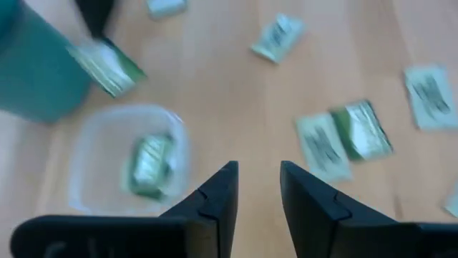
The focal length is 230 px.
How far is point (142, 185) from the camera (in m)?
0.203
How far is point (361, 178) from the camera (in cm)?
19.2
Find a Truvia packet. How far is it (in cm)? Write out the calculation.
Position in the image: (366, 143)
Edges: (351, 104), (372, 158)
Span in pixels = √((372 - 351)² + (158 - 104)²) = 58 px
True span ≈ 5.2 cm
Depth = focal length × true span / span in pixels = 230 × 5.2 / 58 = 20.6 cm
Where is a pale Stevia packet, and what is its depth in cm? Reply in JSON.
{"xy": [426, 81], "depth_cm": 21.0}
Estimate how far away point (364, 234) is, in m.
0.047
